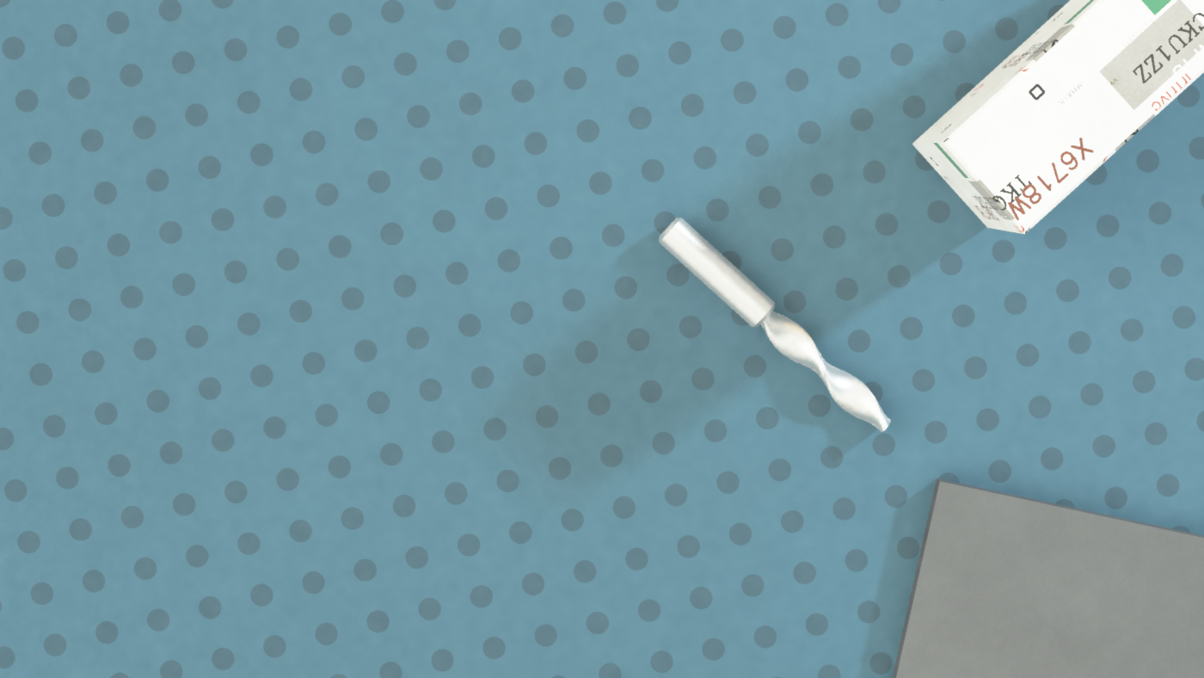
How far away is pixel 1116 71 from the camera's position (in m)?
0.713

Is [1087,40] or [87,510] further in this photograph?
[87,510]

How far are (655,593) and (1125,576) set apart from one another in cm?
12.4

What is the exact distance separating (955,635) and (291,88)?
227 mm

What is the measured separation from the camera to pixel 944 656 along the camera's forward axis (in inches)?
30.88

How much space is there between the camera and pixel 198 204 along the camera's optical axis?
784 millimetres

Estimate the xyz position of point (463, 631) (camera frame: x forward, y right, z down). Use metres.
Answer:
(0.791, -0.037, 0.078)

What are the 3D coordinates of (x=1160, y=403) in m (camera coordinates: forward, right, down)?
(0.788, 0.148, 0.017)

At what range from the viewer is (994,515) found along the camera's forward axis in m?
0.782

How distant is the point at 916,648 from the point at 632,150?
0.152m

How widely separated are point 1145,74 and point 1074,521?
0.432 feet

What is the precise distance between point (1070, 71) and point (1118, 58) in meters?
0.012

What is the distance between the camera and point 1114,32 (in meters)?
0.712

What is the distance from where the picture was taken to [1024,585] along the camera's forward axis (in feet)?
2.570

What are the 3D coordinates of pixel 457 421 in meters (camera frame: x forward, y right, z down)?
(0.788, -0.038, 0.022)

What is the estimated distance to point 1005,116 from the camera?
0.714 m

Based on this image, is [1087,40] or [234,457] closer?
[1087,40]

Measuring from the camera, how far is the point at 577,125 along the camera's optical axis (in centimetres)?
78.3

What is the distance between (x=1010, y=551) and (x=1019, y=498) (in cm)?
1.4

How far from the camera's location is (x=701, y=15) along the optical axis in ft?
2.564
